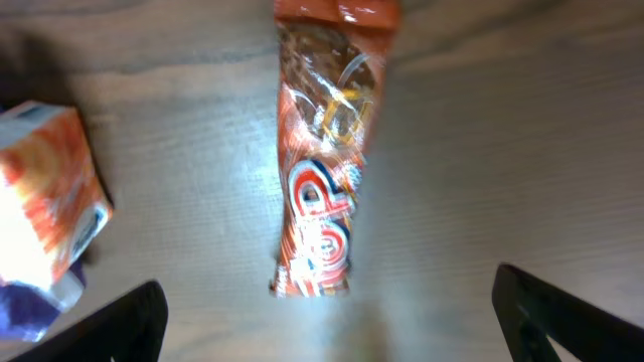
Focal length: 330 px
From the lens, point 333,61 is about 0.130 meters away.
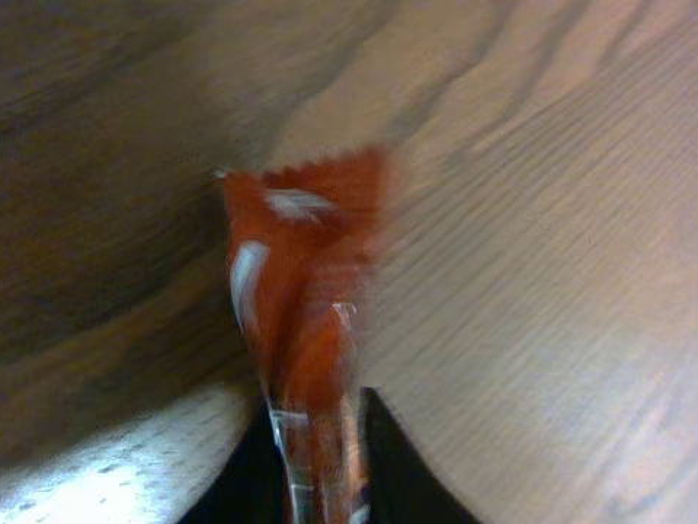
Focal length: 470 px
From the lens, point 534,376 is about 0.177 meters away.
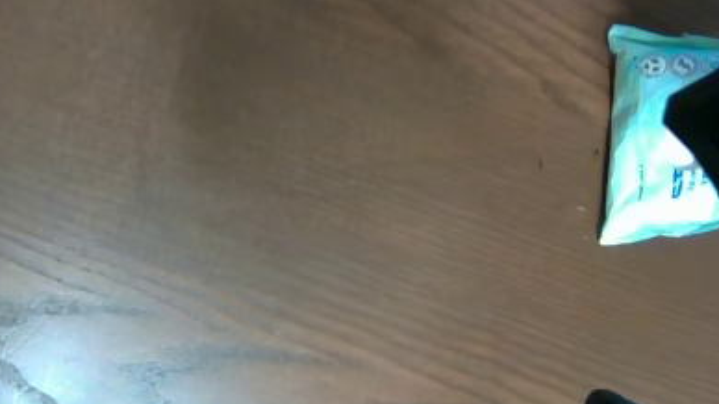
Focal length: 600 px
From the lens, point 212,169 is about 0.313 meters away.
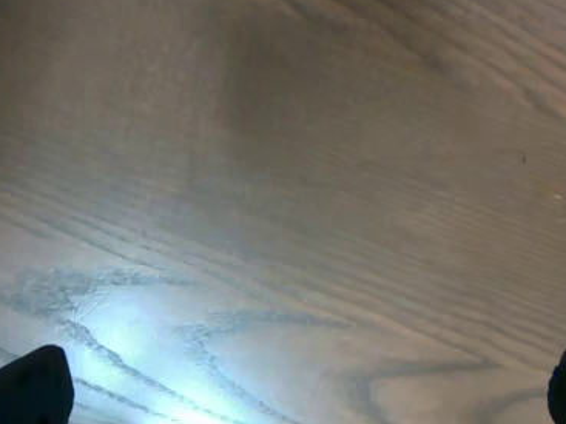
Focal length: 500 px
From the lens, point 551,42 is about 0.345 meters away.
